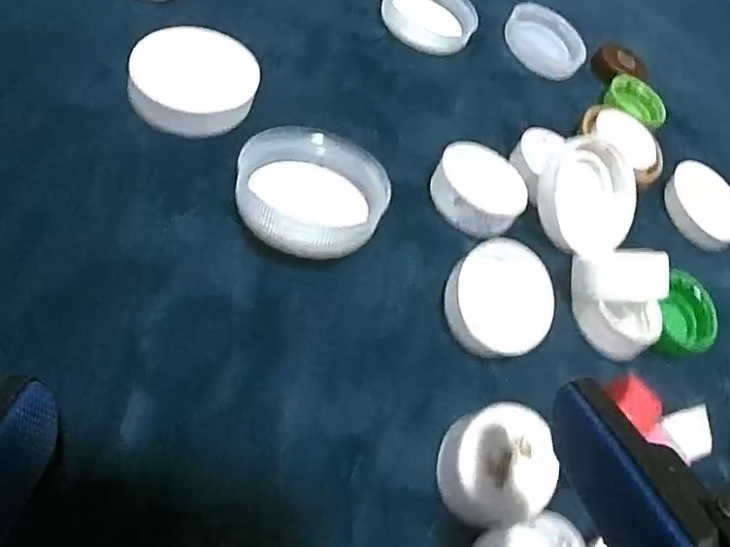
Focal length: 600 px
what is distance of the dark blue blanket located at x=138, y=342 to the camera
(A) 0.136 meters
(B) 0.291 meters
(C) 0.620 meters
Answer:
(A) 0.136 meters
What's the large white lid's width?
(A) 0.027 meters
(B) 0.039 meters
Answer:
(B) 0.039 meters
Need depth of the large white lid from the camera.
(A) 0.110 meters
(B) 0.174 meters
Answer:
(B) 0.174 meters
